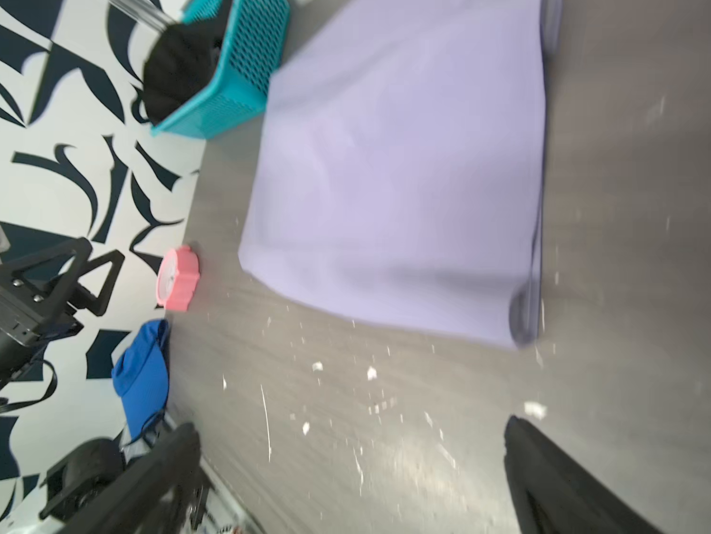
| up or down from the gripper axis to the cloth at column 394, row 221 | down |
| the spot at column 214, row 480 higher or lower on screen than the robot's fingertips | lower |
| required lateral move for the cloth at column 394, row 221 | right |
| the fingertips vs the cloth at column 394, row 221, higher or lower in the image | lower |
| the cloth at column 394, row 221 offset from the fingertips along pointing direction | 22.6 cm |
